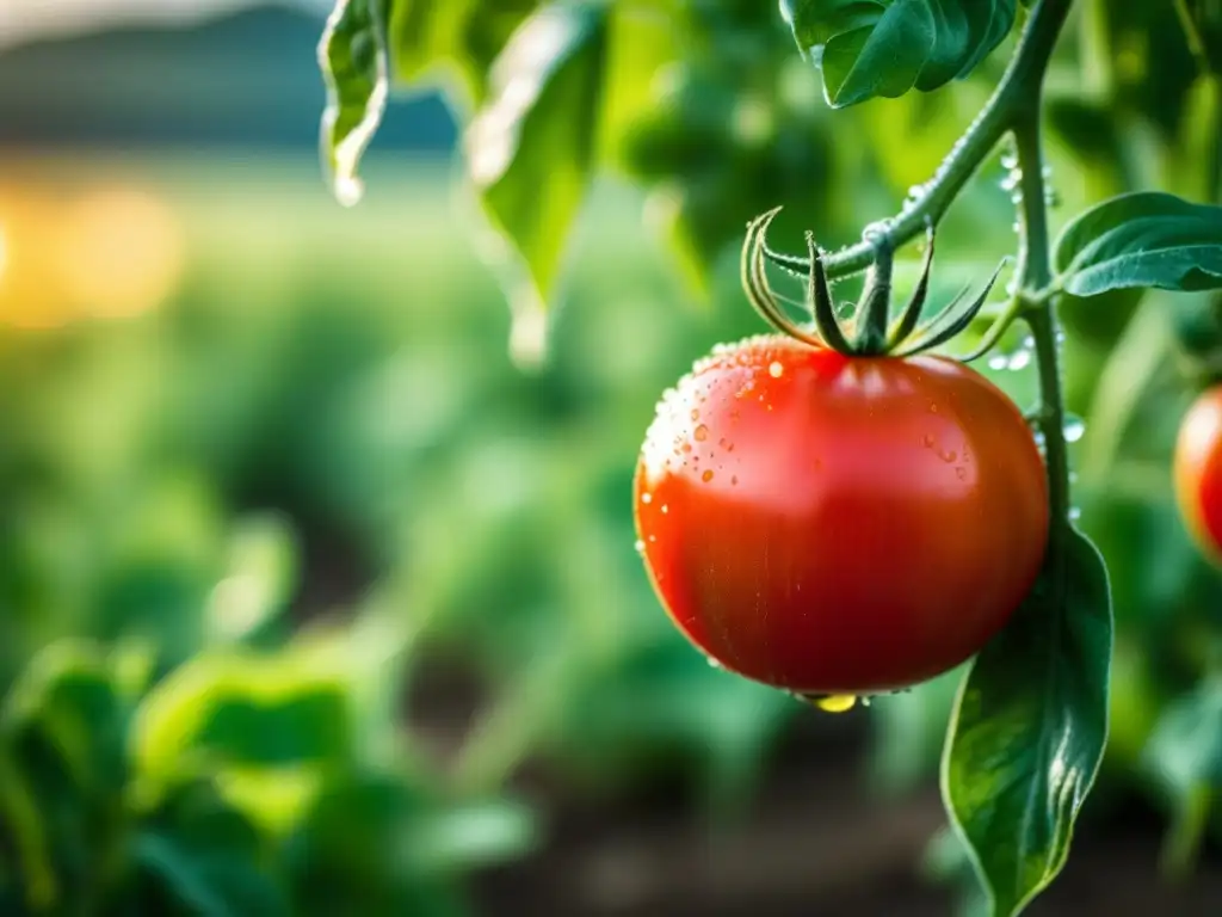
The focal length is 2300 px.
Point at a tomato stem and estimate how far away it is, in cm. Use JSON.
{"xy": [876, 300], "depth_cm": 40.0}
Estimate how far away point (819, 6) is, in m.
0.380
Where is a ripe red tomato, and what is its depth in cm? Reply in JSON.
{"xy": [840, 512], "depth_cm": 39.5}
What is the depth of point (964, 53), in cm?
38.9
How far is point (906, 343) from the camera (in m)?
0.418
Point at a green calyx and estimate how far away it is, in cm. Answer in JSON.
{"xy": [869, 306], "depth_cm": 40.1}
